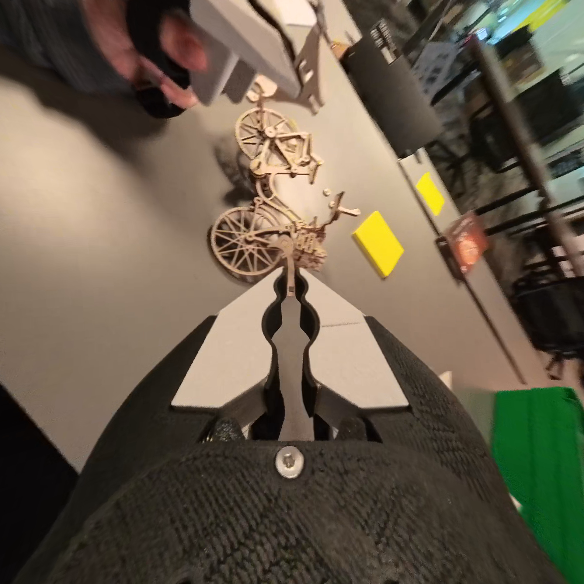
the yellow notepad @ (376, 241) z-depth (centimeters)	35.6
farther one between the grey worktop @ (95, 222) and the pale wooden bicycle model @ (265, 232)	pale wooden bicycle model
